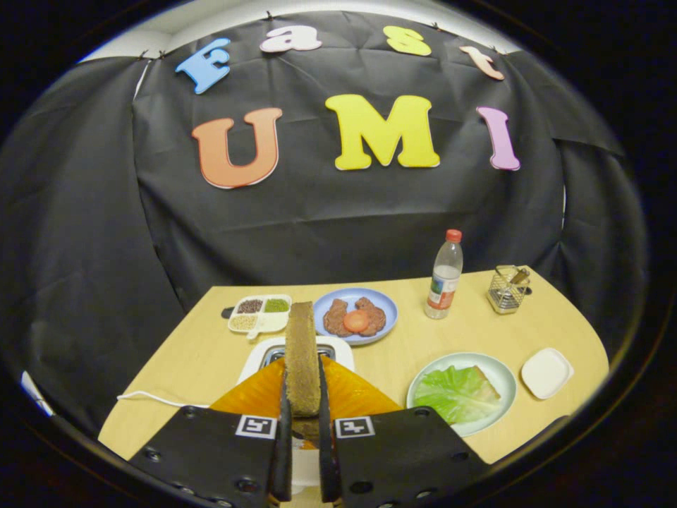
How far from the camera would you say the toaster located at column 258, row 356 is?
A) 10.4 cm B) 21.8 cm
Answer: B
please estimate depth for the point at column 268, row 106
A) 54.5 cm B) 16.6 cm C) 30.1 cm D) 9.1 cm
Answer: A
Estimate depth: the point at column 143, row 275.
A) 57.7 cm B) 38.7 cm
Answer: A
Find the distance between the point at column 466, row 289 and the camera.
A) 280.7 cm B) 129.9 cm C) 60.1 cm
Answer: C
